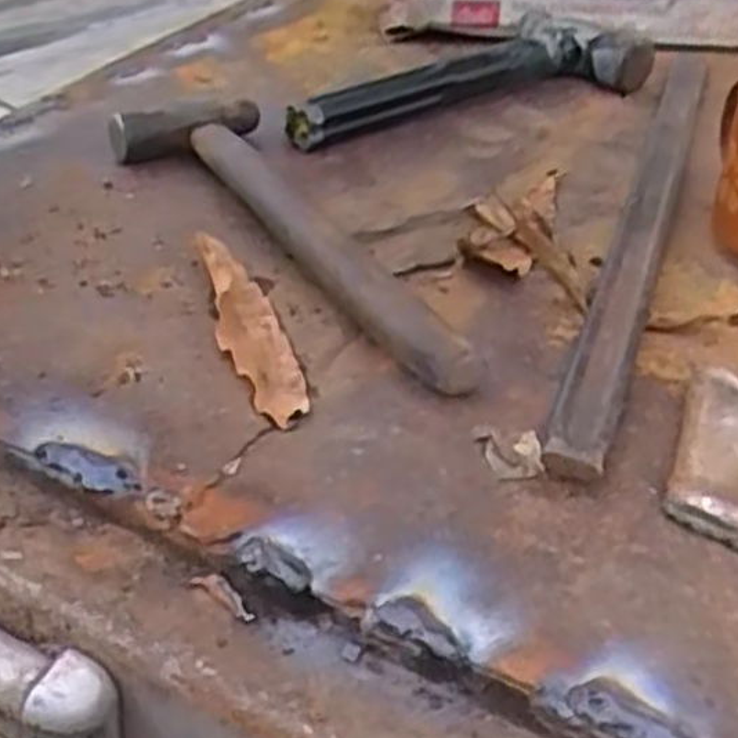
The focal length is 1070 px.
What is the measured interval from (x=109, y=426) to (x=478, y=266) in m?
0.21

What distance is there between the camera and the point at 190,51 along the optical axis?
813 millimetres

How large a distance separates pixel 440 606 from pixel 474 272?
0.23 meters

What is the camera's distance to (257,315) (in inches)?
18.99

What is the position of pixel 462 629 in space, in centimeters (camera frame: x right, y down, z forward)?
(2.9, 8.2, 33.8)

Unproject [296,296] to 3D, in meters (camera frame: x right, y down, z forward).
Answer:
(-0.035, -0.034, 0.505)

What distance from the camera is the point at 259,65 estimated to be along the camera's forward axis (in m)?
0.77

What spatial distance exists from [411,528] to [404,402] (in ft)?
0.24

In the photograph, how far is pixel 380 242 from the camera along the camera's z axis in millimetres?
549

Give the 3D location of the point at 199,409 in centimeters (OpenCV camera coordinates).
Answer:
(-6.7, 1.6, 41.7)

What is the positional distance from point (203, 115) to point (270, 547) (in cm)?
33.3

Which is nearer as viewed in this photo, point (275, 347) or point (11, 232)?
point (275, 347)

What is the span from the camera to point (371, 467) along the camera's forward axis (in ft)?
1.30

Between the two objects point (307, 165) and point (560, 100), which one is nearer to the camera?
point (307, 165)

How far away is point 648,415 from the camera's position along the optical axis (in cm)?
44.2

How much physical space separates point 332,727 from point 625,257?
0.30 m

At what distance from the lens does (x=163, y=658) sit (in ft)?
1.10

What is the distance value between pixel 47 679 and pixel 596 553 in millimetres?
188

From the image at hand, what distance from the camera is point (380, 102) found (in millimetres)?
670

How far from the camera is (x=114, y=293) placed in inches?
19.38

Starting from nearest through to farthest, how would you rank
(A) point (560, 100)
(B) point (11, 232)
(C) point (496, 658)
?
(C) point (496, 658) → (B) point (11, 232) → (A) point (560, 100)

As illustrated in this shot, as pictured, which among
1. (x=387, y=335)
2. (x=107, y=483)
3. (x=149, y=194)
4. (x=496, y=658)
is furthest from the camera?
(x=149, y=194)

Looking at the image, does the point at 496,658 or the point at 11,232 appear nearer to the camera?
the point at 496,658
